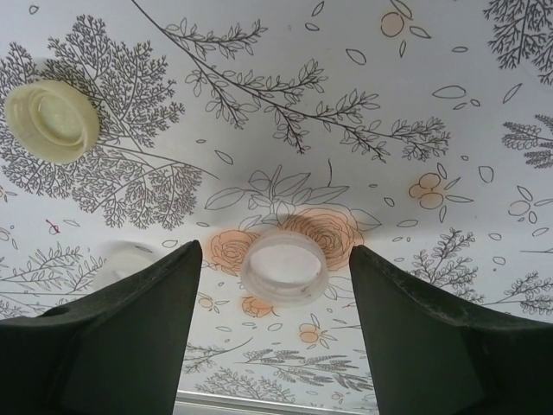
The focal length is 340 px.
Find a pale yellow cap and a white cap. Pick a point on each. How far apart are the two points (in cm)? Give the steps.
Pale yellow cap: pixel (52, 121), depth ≈ 13.7 cm
White cap: pixel (284, 269), depth ≈ 16.4 cm
Offset across the image ≈ 11.5 cm
Depth offset = 16.4 - 13.7 = 2.7 cm
Total distance = √(offset across the image² + depth offset²) = √(11.5² + 2.7²) = 11.8 cm
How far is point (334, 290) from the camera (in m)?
0.178
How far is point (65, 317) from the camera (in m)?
0.067
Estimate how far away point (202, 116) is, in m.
0.132
